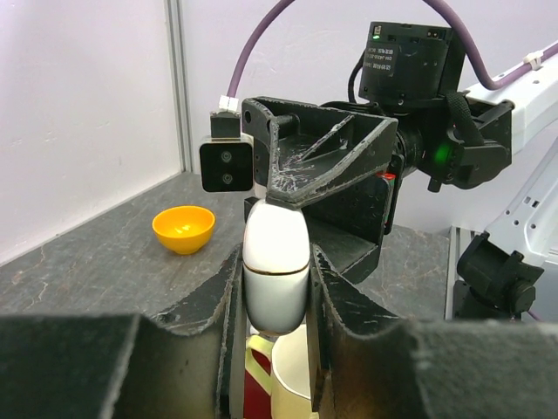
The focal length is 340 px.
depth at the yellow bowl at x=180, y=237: 23.0 inches
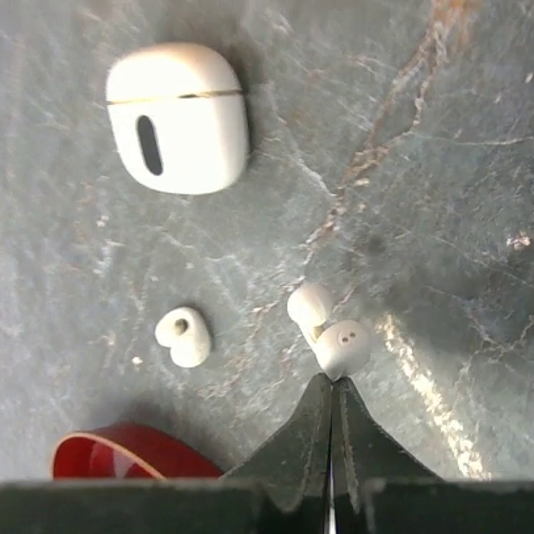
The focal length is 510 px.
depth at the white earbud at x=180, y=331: 8.8 inches
